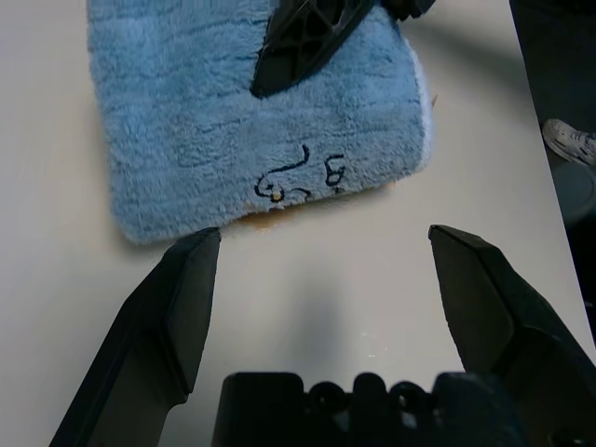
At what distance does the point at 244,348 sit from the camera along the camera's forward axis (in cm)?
16.9

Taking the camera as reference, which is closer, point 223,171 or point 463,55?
point 223,171

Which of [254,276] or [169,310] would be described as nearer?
[169,310]

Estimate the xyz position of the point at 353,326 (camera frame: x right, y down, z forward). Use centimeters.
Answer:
(2.7, 5.0, 18.3)

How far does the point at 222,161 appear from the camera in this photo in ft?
0.541

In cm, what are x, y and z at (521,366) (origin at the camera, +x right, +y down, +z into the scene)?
(4.6, 2.9, 7.6)

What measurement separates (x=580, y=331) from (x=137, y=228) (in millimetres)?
237

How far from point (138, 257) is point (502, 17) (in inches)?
14.99

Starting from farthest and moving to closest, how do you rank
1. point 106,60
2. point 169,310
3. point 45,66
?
point 45,66 > point 106,60 > point 169,310

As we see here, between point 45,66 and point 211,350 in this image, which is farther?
point 45,66

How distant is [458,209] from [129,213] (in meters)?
0.187

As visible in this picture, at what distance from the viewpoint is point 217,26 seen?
0.499ft

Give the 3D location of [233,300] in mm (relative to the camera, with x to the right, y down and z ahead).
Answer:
(-32, 36, 179)

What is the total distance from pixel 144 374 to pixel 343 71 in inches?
5.66

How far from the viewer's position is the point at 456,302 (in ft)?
0.336

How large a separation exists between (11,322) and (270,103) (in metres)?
0.147

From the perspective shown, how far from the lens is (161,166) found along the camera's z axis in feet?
0.529

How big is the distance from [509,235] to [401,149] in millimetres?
103

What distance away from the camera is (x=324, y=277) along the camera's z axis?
19.3 cm

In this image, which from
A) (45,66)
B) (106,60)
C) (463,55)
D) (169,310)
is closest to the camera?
(169,310)

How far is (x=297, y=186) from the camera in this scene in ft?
0.581

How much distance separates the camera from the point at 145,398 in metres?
0.075

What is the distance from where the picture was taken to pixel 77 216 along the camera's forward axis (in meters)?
0.185
